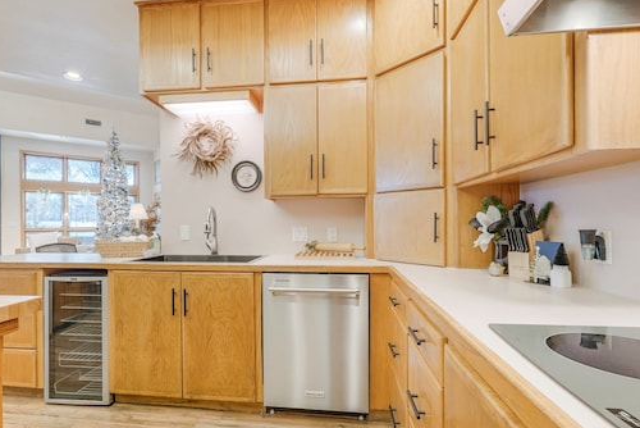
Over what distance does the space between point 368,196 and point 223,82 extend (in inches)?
50.9

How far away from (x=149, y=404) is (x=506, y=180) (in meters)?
2.51

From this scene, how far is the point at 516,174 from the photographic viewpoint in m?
1.56

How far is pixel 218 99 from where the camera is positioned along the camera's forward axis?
2471 mm

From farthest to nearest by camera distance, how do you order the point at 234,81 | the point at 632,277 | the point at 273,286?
the point at 234,81
the point at 273,286
the point at 632,277

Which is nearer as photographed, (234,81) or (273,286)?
(273,286)

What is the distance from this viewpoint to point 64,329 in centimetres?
224

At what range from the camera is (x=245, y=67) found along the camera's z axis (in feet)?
8.12

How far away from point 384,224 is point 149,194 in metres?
7.32

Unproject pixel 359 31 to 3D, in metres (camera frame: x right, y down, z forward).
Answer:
(0.25, -1.21, 2.43)

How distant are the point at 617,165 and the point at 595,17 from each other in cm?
61

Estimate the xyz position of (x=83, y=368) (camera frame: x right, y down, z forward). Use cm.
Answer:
(-165, 108, 228)

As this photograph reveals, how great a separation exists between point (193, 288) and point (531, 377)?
192cm

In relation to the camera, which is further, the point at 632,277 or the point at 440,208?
the point at 440,208

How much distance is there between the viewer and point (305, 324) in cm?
206

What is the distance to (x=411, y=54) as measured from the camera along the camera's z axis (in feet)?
7.11

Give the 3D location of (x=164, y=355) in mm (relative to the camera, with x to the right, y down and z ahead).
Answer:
(-993, 900, 2118)

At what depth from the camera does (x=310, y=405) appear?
2052mm

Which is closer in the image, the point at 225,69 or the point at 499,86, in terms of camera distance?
the point at 499,86

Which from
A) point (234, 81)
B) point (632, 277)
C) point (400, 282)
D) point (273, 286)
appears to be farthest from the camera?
point (234, 81)

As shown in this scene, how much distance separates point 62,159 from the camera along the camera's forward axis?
7.21m

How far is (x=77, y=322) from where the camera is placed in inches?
88.7

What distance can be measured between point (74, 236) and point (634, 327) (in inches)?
347
